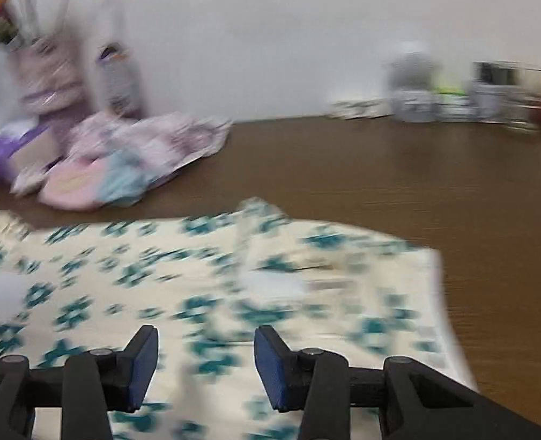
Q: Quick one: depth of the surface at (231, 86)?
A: It's 71.4 centimetres away.
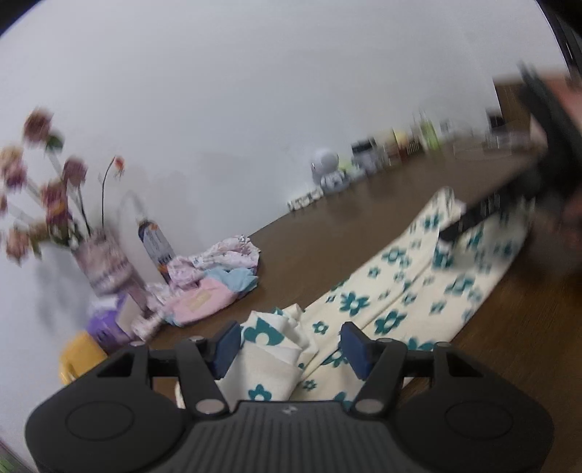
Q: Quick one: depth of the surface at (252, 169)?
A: It's 73.8 centimetres away.
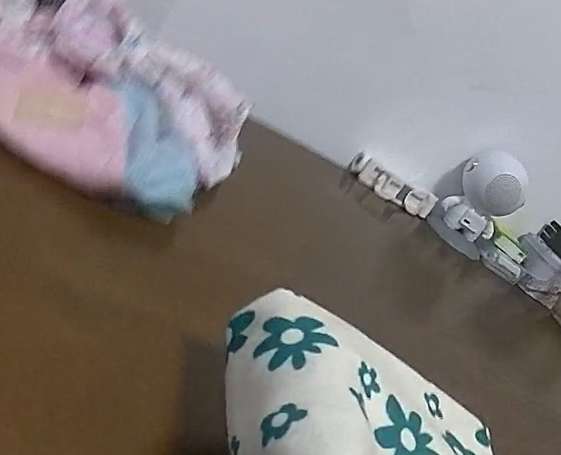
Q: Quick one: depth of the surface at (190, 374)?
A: It's 26.9 centimetres away.
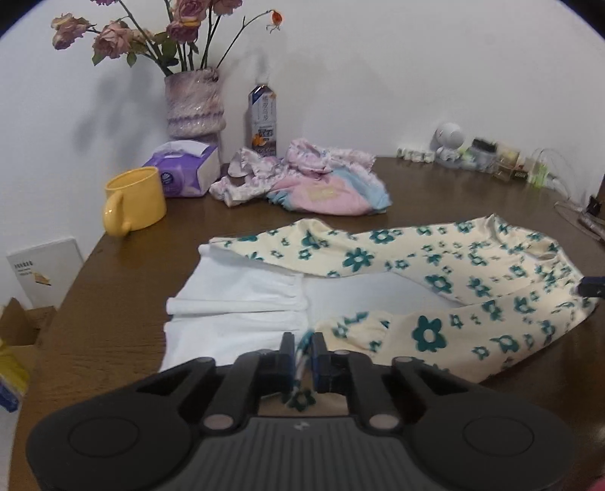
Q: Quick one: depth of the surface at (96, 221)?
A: It's 72.5 centimetres away.
